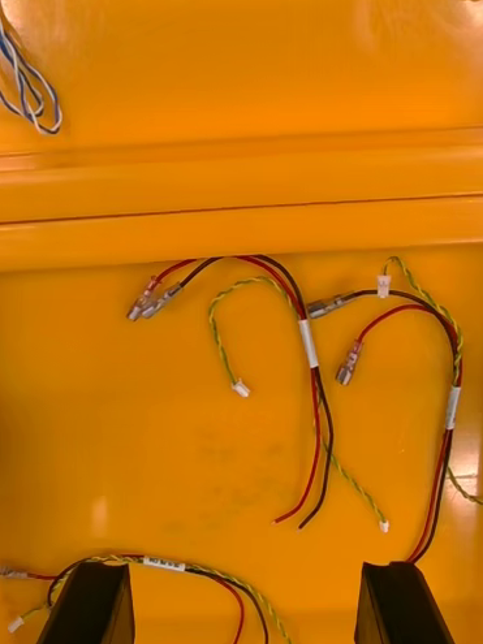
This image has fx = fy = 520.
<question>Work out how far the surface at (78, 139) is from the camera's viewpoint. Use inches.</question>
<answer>8.3 in</answer>
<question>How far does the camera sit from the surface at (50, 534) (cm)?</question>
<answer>28.0 cm</answer>
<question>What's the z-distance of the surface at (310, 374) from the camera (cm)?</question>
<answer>24.8 cm</answer>
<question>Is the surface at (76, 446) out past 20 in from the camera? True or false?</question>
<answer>false</answer>
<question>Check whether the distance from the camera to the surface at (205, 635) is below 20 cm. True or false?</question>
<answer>false</answer>
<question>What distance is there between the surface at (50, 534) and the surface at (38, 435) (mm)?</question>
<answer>63 mm</answer>
